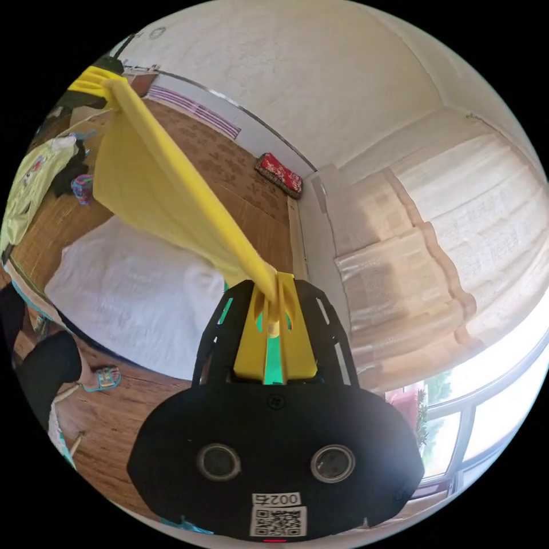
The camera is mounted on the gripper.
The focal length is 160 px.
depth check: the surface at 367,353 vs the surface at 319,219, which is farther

the surface at 319,219

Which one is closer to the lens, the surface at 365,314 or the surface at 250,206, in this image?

the surface at 365,314

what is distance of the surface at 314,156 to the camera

5.6ft

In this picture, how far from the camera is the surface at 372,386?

2.4ft

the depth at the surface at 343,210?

4.2ft

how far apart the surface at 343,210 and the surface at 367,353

3.8ft

